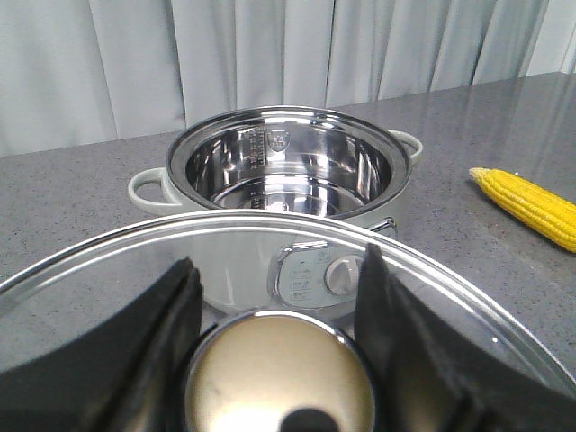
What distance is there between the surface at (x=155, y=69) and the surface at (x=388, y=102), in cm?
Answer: approximately 47.6 cm
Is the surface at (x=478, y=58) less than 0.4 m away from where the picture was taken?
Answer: nope
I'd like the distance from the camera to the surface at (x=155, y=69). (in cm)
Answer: approximately 71.2 cm
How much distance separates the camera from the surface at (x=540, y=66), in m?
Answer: approximately 1.092 m
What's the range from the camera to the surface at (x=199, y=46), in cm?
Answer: approximately 71.4 cm
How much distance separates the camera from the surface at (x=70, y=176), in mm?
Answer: approximately 645 mm
